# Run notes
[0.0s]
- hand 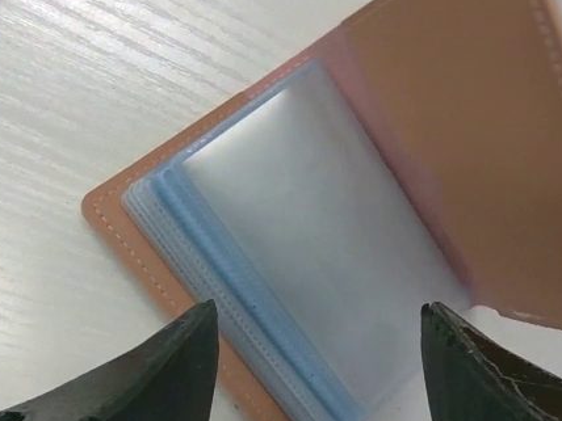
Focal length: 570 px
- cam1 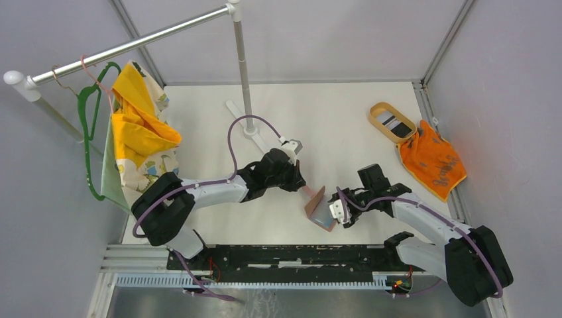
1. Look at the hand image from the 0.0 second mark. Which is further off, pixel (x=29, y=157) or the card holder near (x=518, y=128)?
Of pixel (x=29, y=157) and the card holder near (x=518, y=128), the one farther from the camera is pixel (x=29, y=157).
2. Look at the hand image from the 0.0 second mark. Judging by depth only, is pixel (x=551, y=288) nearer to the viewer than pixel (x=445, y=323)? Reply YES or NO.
NO
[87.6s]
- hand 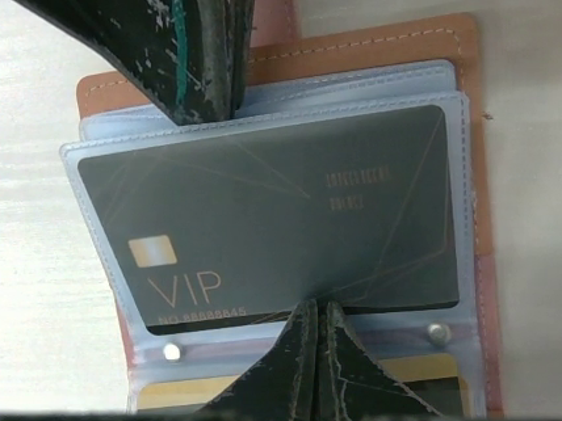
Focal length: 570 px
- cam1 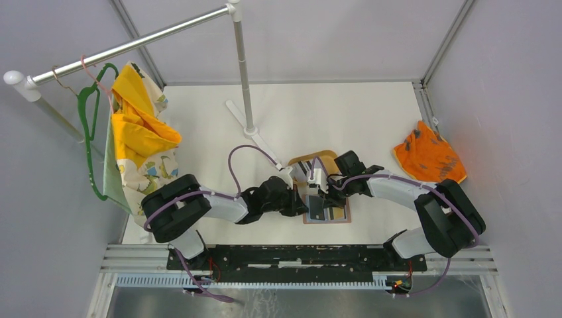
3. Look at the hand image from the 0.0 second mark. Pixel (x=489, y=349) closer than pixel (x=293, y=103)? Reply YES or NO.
YES
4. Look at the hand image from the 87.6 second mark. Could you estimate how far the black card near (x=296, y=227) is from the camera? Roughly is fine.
Relative to the camera, the black card near (x=296, y=227) sits at a depth of 14 centimeters.
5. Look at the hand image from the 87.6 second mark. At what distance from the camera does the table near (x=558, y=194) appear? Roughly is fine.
Seen from the camera, the table near (x=558, y=194) lies at a depth of 14 centimeters.
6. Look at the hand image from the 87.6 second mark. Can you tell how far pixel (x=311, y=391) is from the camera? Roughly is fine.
Seen from the camera, pixel (x=311, y=391) lies at a depth of 9 centimeters.
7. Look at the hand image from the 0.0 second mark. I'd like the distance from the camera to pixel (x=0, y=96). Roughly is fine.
The camera is separated from pixel (x=0, y=96) by 16 centimeters.
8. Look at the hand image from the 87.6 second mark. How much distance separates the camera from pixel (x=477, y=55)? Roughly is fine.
Looking through the camera, pixel (x=477, y=55) is about 14 centimeters away.
